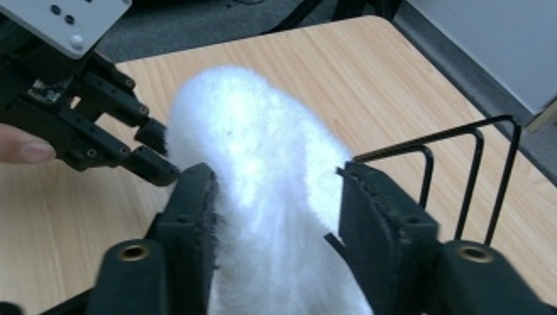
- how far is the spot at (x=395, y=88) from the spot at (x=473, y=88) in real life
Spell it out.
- Forty-five inches.
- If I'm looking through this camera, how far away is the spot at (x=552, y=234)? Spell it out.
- Fifteen inches.
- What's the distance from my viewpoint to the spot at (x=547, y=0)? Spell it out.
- Forty-seven inches.
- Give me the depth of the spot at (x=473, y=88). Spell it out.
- Fifty-seven inches.
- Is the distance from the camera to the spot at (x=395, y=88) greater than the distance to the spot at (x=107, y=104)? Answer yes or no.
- Yes.
